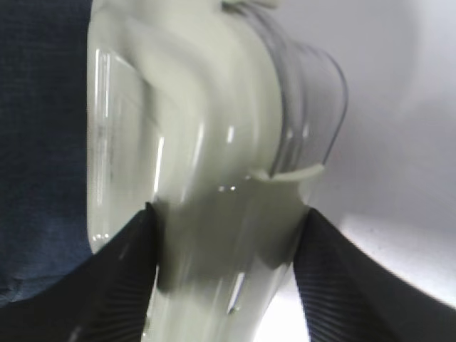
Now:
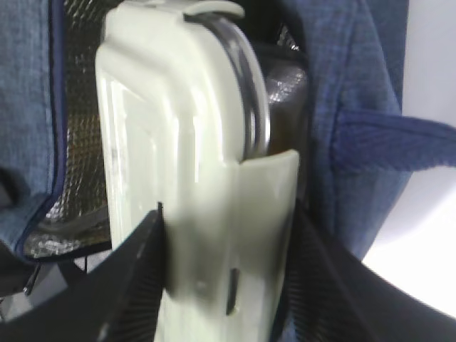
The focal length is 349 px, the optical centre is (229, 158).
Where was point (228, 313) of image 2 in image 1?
moved
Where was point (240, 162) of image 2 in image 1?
moved
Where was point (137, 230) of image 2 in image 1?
on the gripper
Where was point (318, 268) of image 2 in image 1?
on the gripper
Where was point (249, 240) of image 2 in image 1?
moved
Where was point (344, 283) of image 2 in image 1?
on the gripper
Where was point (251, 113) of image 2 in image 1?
moved
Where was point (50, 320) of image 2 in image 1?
on the gripper
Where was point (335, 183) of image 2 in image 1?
out of view
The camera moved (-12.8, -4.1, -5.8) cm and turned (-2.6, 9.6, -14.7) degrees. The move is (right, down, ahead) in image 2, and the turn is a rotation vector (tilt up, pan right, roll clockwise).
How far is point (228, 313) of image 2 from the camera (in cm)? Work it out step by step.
In image 1: it moved, so can't triangulate
Depth ~ 10.7 cm
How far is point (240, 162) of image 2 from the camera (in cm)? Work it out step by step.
In image 1: it moved, so can't triangulate
Depth ~ 9.3 cm
